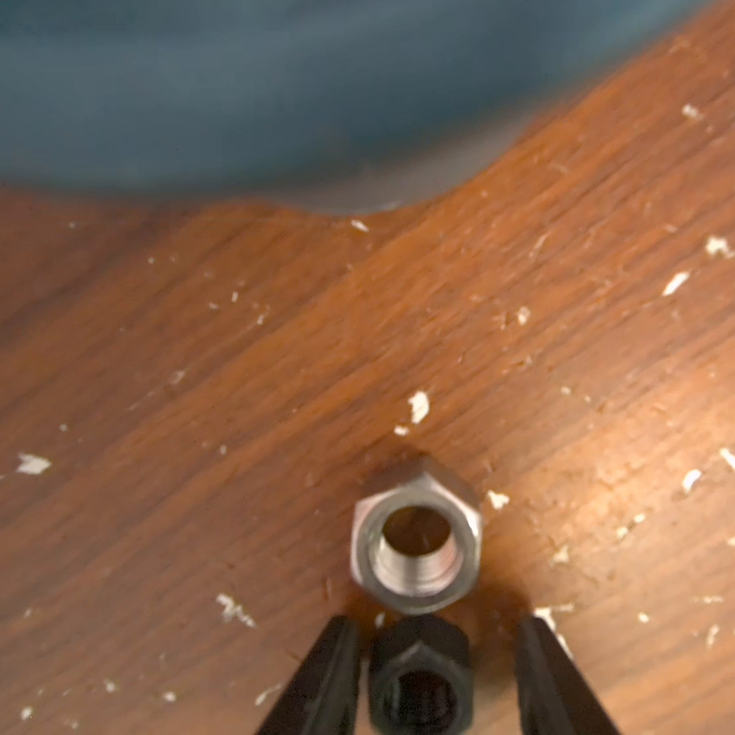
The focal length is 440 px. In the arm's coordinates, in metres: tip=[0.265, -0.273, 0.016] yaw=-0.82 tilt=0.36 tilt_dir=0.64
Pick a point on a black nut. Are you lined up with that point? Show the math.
Black nut: at (419, 678)
Spot straight below the gripper: (433, 627)
Gap right in the image ~ -0.003 m
Gap up in the image ~ -0.009 m
Image right, in the arm's axes = (cos(yaw), sin(yaw)) = (cos(-0.82), sin(-0.82)) = (0.682, -0.731)
Image up, in the arm's axes = (-sin(yaw), cos(yaw)) = (0.731, 0.682)
Move = gap right * image right + gap up * image up = -0.003 * (0.682, -0.731) + (-0.009) * (0.731, 0.682) = (-0.009, -0.004) m
Goal = tip + move = (0.265, -0.273) + (-0.009, -0.004) = (0.256, -0.277) m
Length of the move = sqrt((-0.009)**2 + (-0.004)**2) = 0.010 m
Lined up (within 0.02 m)? 0.010 < 0.02, so yes
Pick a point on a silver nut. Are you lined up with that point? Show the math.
Silver nut: at (416, 545)
Spot straight below the gripper: (433, 627)
Gap right in the image ~ -0.003 m
Gap up in the image ~ 0.017 m
Image right, in the arm's axes = (cos(yaw), sin(yaw)) = (cos(-0.82), sin(-0.82)) = (0.682, -0.731)
Image up, in the arm's axes = (-sin(yaw), cos(yaw)) = (0.731, 0.682)
Move = gap right * image right + gap up * image up = -0.003 * (0.682, -0.731) + 0.017 * (0.731, 0.682) = (0.010, 0.014) m
Goal = tip + move = (0.265, -0.273) + (0.010, 0.014) = (0.275, -0.259) m
Length of the move = sqrt(0.010**2 + 0.014**2) = 0.017 m
Lined up (within 0.02 m)? 0.017 < 0.02, so yes
